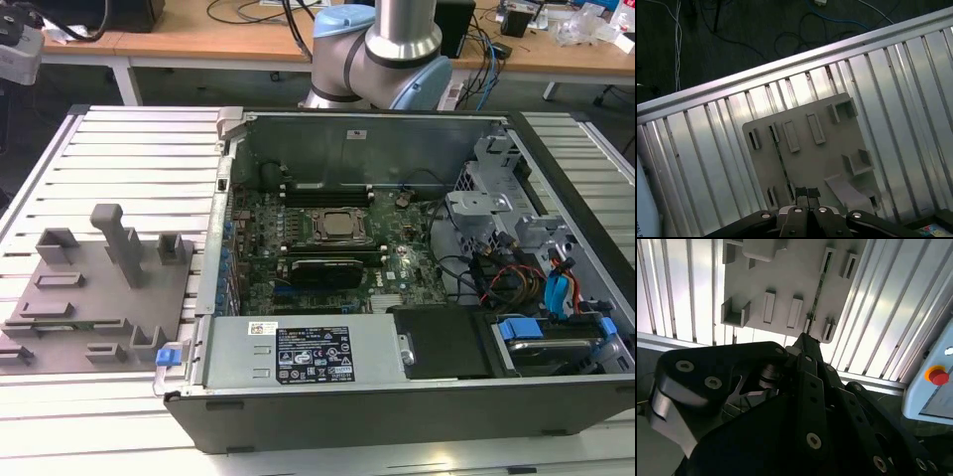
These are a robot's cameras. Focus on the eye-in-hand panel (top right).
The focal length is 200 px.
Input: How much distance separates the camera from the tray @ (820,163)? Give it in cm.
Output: That's 35.8 centimetres.
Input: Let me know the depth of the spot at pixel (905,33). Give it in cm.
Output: The spot at pixel (905,33) sits about 37.4 centimetres away.
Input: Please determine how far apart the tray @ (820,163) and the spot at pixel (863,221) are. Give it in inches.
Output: roughly 9.9 inches
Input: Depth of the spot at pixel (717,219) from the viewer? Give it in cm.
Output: Approximately 36.1 centimetres.
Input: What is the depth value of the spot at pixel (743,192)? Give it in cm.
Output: About 36.3 centimetres from the camera.
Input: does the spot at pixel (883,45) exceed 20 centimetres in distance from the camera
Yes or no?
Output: yes
